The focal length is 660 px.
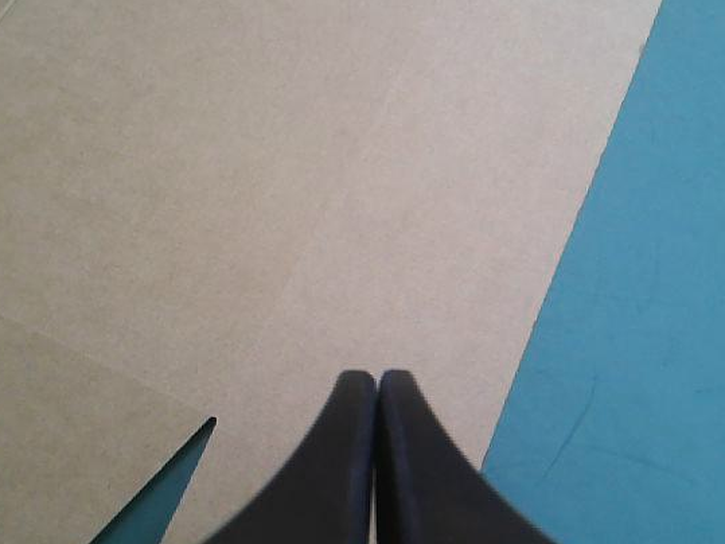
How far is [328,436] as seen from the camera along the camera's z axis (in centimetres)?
9.4

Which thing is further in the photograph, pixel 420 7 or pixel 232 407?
pixel 420 7

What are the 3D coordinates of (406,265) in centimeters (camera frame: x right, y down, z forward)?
(1.9, -0.3, 28.1)

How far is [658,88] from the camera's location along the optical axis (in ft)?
1.006

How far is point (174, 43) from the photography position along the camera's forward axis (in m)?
0.313

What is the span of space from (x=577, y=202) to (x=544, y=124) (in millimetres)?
40

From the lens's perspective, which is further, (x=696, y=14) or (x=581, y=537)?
(x=696, y=14)

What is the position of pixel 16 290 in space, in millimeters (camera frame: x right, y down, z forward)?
(-142, 7, 278)

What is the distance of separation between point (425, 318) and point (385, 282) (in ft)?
0.074

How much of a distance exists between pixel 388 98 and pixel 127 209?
0.415 feet

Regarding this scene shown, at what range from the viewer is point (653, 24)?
1.039 feet

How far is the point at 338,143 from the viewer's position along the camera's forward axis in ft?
0.978

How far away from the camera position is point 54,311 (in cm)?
27.5

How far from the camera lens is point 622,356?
27.1cm

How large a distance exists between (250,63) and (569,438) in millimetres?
215

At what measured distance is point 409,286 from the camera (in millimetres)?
279

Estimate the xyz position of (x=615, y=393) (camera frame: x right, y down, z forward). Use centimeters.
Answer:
(10.0, 4.8, 26.7)

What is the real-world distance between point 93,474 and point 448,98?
21.6 cm

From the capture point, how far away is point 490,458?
0.260 metres

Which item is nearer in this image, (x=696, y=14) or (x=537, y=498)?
(x=537, y=498)

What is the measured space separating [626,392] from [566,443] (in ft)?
0.105
